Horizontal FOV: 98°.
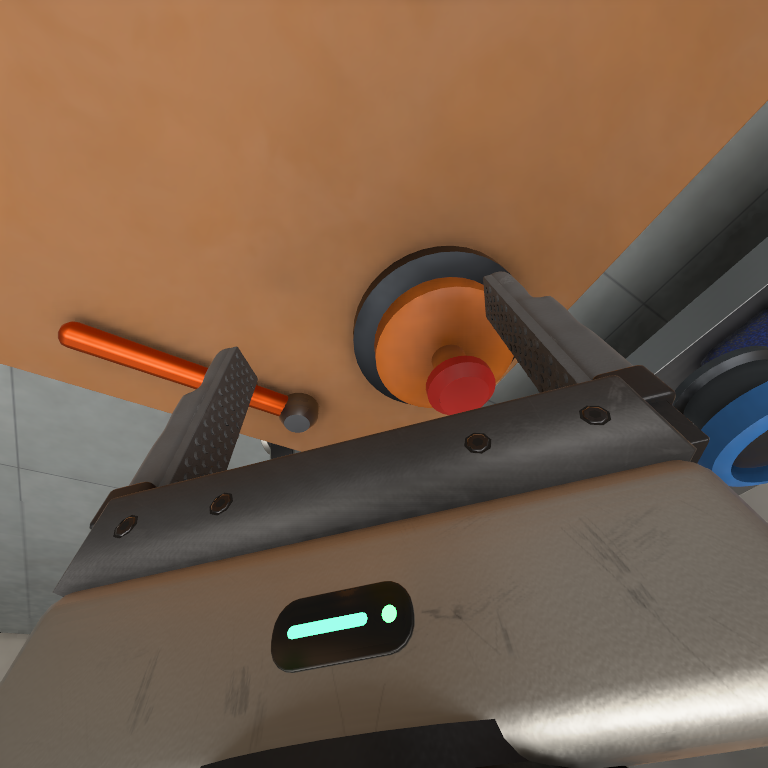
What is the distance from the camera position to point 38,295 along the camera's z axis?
7.33 inches

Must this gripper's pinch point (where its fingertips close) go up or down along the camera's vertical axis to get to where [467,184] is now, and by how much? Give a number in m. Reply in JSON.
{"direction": "up", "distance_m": 0.079}

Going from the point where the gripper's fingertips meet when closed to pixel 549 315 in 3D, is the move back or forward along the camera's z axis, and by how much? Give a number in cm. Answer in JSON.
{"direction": "back", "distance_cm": 4.6}

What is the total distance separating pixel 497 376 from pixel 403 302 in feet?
0.257

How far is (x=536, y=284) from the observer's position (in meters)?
0.208

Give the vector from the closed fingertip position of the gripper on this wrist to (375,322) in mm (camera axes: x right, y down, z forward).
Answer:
(5, -13, 48)

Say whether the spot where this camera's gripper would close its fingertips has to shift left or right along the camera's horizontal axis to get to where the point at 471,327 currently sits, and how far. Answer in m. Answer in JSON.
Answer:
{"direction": "right", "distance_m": 0.059}

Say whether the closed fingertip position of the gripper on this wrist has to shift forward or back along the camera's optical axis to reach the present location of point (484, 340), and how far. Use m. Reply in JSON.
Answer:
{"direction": "forward", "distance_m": 0.042}

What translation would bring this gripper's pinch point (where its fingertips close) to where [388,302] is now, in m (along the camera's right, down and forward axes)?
(0.012, -0.023, 0.041)

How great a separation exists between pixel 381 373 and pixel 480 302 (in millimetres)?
70

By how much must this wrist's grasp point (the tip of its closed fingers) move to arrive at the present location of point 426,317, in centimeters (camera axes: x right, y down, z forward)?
(3.3, -1.2, 2.9)

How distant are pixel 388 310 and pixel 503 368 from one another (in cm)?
8.1

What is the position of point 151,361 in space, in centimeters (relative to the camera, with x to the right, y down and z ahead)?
(-14.2, -1.4, 20.3)

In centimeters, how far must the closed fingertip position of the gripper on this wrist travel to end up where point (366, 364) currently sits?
6.9

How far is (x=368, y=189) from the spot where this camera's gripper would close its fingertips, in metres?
0.077

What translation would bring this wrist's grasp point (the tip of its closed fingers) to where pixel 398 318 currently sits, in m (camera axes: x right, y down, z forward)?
(0.018, -0.012, 0.031)

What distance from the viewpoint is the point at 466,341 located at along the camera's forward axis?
0.628 feet

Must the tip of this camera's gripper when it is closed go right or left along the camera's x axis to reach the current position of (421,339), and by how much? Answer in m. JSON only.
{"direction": "right", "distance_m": 0.031}

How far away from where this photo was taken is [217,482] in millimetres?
69

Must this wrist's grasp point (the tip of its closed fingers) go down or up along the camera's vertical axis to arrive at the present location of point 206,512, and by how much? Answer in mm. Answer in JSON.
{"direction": "down", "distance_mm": 49}
